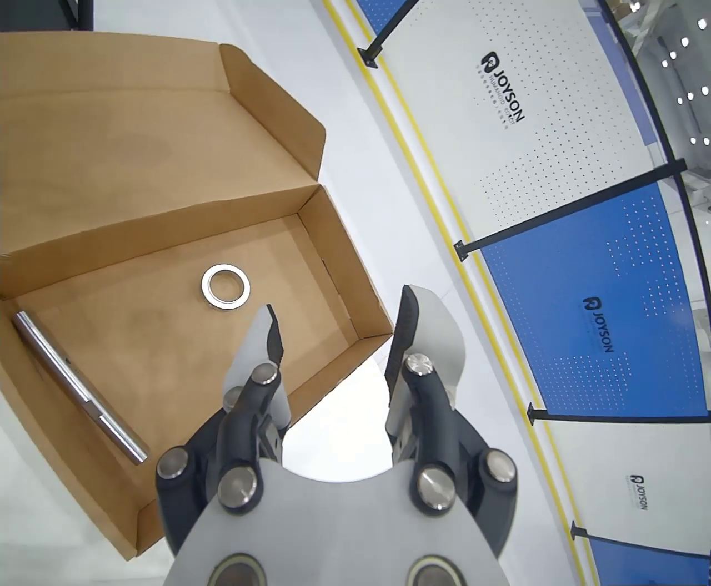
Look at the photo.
[INFO] sensor-to-spot at (228, 29) distance: 3.7 feet
[INFO] the spot at (223, 132) depth: 1.1 feet
[INFO] nearer item, the shiny metal rod at (77, 383) vs the spot at (505, 283): the shiny metal rod at (77, 383)
[INFO] estimated depth of the spot at (393, 127): 6.0 feet
[INFO] distance camera to the spot at (429, 131): 6.2 feet
[INFO] the spot at (517, 193) depth estimate: 5.5 feet
